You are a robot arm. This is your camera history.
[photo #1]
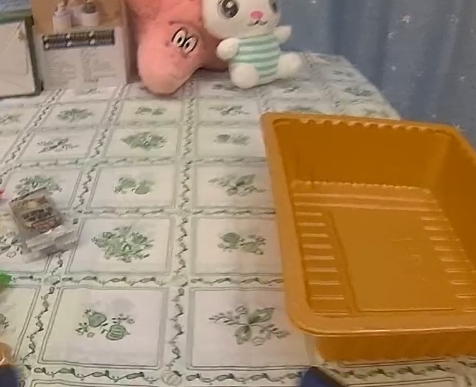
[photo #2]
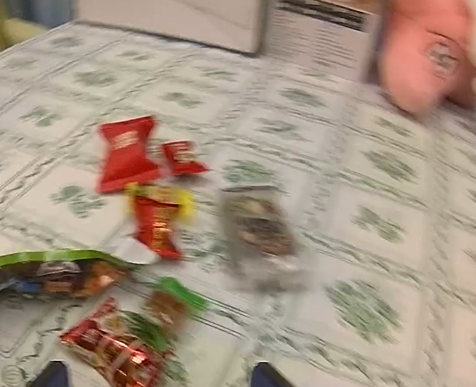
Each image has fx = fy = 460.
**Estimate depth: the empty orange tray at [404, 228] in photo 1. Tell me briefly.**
16 inches from the camera.

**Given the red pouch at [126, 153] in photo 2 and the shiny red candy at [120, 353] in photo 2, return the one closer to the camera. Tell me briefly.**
Looks like the shiny red candy.

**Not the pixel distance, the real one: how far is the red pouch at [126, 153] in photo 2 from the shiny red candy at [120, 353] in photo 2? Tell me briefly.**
~6 inches

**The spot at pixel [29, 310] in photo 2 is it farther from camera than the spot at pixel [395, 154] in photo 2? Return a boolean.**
false

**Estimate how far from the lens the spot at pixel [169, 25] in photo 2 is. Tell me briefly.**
I'd estimate 23 inches.

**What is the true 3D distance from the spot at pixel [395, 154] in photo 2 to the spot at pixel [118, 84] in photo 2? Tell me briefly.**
I'd say 11 inches.

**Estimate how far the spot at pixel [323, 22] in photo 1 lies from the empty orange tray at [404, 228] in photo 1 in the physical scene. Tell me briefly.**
They're about 21 inches apart.

